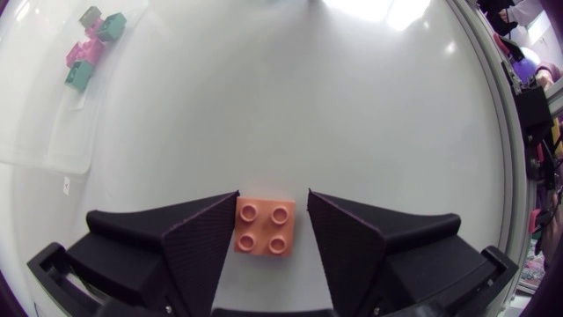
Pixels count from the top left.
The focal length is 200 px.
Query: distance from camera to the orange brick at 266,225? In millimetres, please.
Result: Its depth is about 105 mm.
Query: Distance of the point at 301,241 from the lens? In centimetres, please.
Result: Roughly 11.3 cm from the viewpoint.
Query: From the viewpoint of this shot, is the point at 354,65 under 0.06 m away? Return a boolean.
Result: False
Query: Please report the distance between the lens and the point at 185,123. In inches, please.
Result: It's roughly 5.3 in from the lens.
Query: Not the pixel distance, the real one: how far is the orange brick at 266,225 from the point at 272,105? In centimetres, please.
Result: My estimate is 7.9 cm.
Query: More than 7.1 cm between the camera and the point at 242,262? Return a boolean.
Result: True
